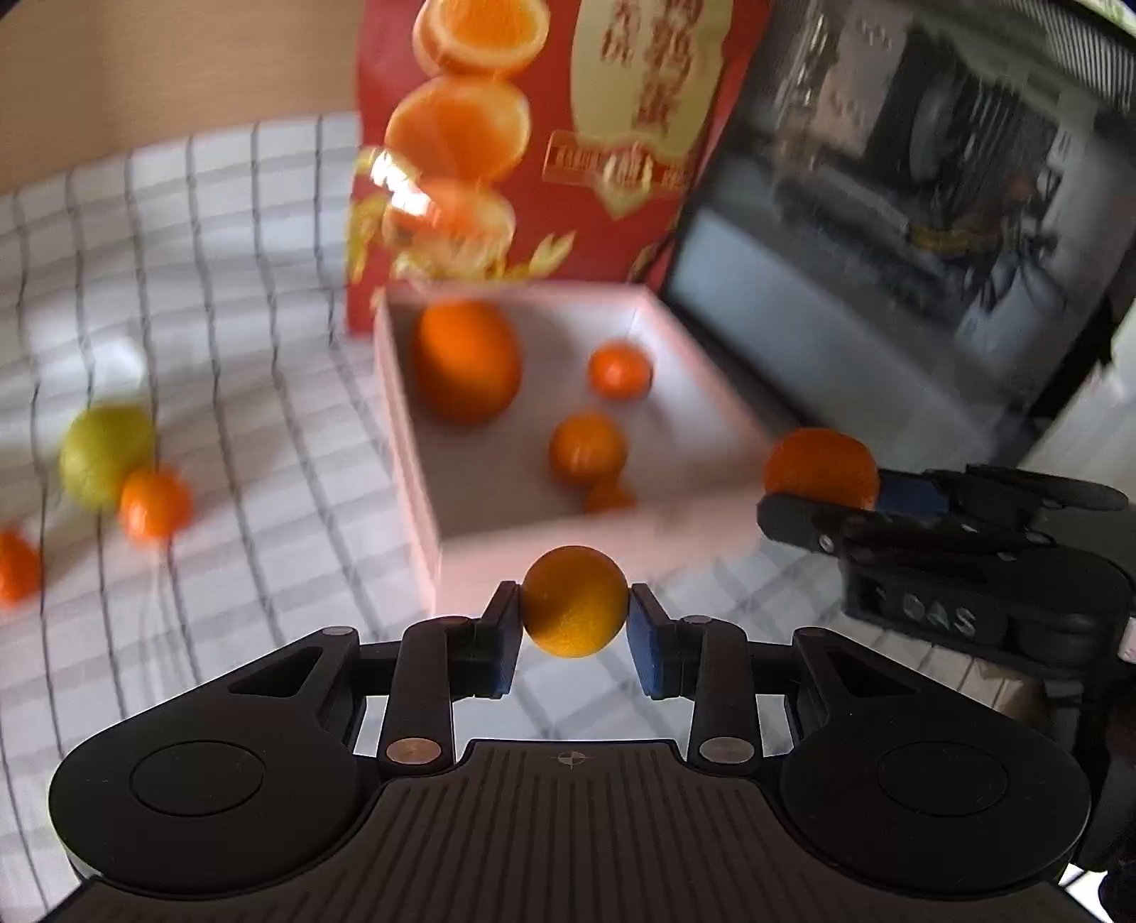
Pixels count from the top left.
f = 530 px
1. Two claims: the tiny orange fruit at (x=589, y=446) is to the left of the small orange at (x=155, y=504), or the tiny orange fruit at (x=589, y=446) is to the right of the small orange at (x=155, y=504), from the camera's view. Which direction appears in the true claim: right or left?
right
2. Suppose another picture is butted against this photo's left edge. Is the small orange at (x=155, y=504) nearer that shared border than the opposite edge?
yes
